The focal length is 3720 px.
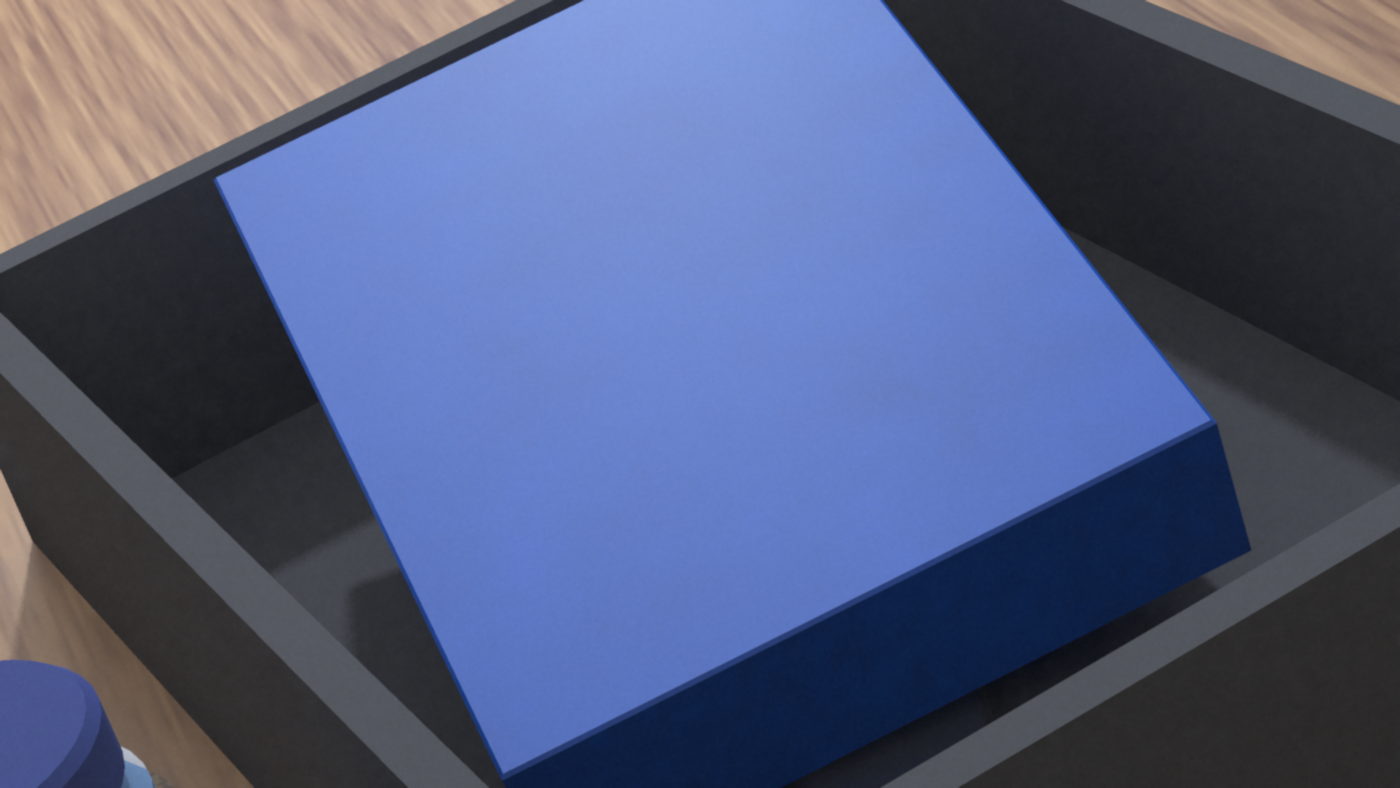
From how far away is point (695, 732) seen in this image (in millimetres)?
724

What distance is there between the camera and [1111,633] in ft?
2.54

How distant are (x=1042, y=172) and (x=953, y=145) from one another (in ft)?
0.40

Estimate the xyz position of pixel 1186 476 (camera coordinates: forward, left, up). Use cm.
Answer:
(73.1, -9.6, -1.6)

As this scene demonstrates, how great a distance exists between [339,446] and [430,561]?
0.18 metres

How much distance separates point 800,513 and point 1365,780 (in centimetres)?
13.3

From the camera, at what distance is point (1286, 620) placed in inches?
25.29

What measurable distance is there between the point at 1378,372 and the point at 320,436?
0.28 meters

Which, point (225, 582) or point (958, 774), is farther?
point (225, 582)

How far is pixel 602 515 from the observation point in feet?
2.48

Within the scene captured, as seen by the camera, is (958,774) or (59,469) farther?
(59,469)

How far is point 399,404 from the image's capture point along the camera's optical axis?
0.80m

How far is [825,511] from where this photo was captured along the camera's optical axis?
738 mm

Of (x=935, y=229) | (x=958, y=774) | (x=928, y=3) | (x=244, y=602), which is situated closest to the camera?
(x=958, y=774)

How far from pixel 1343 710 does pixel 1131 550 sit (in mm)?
90

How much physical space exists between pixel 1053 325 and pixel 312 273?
0.589 feet

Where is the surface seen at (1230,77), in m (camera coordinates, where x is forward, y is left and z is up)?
(0.815, -0.116, 0.069)

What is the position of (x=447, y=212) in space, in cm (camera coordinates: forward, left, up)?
(84.1, 5.7, 4.1)

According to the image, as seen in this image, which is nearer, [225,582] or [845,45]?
[225,582]

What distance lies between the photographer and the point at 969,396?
750mm

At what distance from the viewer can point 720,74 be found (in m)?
0.85

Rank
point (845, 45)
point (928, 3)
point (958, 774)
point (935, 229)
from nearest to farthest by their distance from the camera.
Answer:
point (958, 774)
point (935, 229)
point (845, 45)
point (928, 3)

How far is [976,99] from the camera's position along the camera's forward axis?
938 mm
